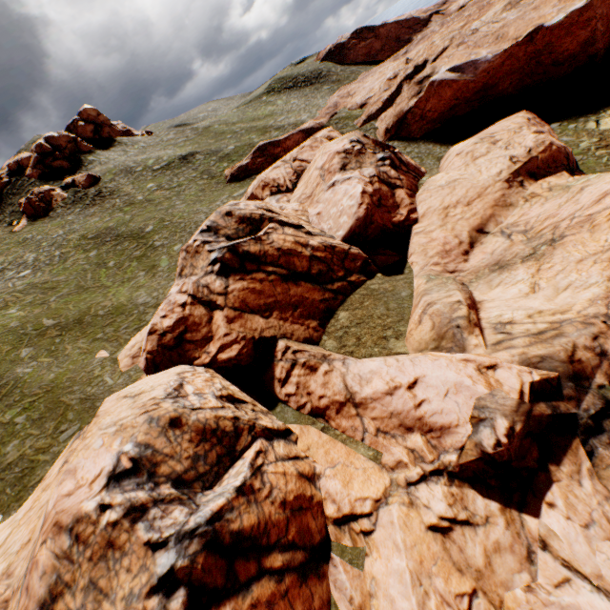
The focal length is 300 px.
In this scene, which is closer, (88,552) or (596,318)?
(88,552)

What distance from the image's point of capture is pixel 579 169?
25266mm

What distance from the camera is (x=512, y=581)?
34.8 feet

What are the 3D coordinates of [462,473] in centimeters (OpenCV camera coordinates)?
(651, 694, 1258)

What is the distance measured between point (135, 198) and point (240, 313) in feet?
123

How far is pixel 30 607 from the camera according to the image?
29.8ft

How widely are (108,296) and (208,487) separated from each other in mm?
23917

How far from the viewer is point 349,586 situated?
1155cm

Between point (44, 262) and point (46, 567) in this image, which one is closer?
point (46, 567)

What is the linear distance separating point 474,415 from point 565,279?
916 cm

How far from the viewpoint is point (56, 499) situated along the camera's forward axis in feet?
36.2

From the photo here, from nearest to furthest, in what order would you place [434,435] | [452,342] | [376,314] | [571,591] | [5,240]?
1. [571,591]
2. [434,435]
3. [452,342]
4. [376,314]
5. [5,240]

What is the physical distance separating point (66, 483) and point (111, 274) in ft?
84.6

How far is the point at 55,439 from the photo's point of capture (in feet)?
62.4

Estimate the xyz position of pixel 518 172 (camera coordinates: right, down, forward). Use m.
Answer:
(16.38, -10.22, 23.45)

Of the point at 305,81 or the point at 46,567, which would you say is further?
the point at 305,81

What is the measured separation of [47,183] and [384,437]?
2586 inches

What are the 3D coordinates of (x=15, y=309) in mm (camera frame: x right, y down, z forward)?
(-28009, 415, 29531)

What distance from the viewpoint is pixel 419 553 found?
11320mm

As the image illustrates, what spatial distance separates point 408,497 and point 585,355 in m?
9.63

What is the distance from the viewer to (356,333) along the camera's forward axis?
19859 mm

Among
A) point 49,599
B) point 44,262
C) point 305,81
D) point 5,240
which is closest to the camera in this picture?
point 49,599

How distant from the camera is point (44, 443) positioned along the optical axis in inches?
747
